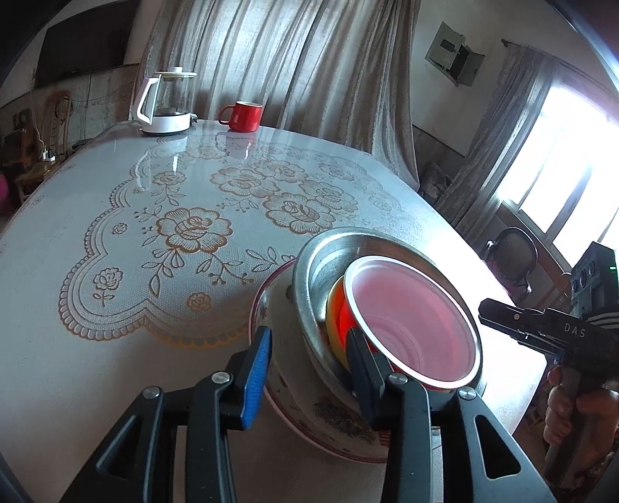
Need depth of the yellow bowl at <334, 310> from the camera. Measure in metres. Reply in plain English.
Along the camera's viewing axis, the yellow bowl at <334, 310> is 0.130 metres out.
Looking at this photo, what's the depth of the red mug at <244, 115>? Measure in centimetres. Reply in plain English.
In camera coordinates, the red mug at <244, 115> has a depth of 54.7 centimetres.
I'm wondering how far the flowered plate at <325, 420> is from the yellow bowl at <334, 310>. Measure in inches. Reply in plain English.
The distance of the yellow bowl at <334, 310> from the flowered plate at <325, 420> is about 2.5 inches.
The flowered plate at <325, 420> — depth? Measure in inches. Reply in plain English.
Relative to the camera, the flowered plate at <325, 420> sits at a depth of 4.5 inches.
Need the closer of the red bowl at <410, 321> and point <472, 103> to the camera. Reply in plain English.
Comparing how far the red bowl at <410, 321> and point <472, 103> are from the camera, the nearer is the red bowl at <410, 321>.
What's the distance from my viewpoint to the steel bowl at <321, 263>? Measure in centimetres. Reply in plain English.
The estimated depth of the steel bowl at <321, 263> from the camera is 16.7 centimetres.
